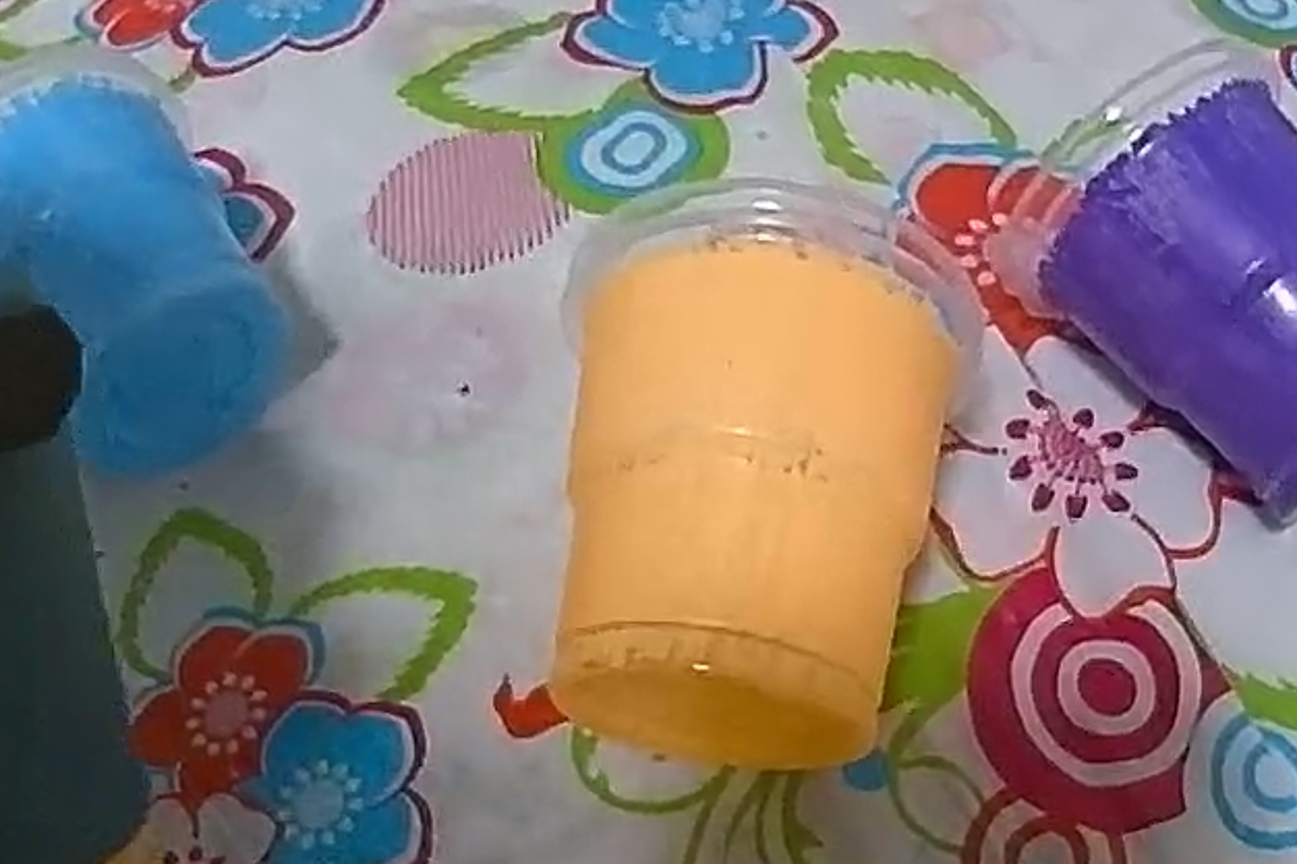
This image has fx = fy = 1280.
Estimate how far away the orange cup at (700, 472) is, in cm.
20.9
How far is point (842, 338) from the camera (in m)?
0.198
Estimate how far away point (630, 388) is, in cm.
20.3
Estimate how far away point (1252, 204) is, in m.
0.221
